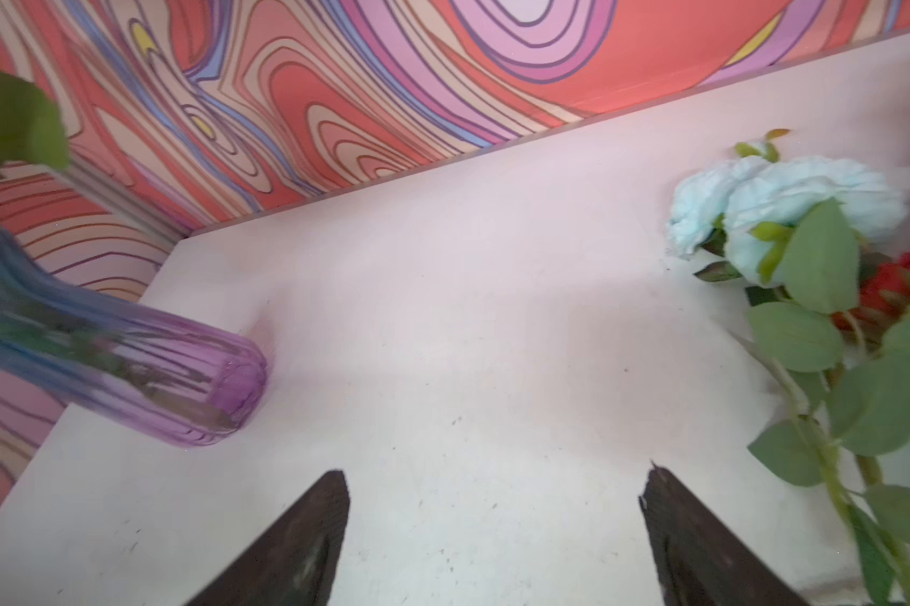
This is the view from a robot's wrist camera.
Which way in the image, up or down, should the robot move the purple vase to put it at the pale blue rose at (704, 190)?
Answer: up
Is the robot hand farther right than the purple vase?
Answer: yes
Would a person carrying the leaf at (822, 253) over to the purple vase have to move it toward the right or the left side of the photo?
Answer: left
